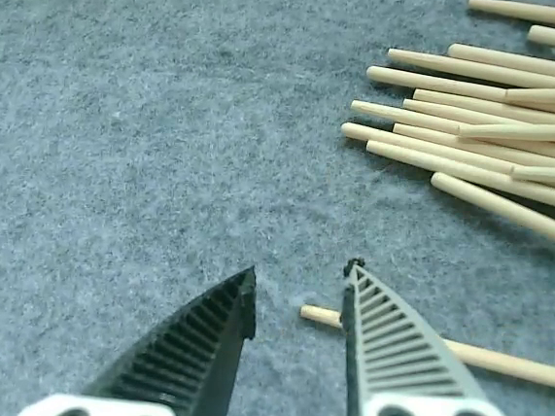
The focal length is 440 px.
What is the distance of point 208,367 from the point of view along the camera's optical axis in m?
0.091

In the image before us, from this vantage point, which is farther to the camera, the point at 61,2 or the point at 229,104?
the point at 61,2

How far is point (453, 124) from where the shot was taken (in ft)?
0.537

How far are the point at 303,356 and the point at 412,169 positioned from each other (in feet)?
0.262

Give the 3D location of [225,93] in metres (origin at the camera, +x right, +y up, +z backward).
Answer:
(-0.024, 0.052, -0.201)

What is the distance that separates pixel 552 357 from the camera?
5.40 inches

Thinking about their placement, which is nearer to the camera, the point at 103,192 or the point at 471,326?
the point at 471,326

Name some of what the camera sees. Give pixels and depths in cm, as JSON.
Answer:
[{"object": "lone chopstick", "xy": [502, 362], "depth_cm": 13.5}]

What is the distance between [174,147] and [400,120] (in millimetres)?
98

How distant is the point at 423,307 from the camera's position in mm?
151

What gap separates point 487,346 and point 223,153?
12.4cm

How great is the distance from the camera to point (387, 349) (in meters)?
0.098

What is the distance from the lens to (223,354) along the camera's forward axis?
102 mm

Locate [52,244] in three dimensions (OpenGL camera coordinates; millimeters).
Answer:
(-102, -16, -196)

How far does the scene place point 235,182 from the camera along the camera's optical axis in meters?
0.184

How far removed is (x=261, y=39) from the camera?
20.7 centimetres

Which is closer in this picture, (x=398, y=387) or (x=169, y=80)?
(x=398, y=387)

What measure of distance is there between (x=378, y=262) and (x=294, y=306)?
34 mm
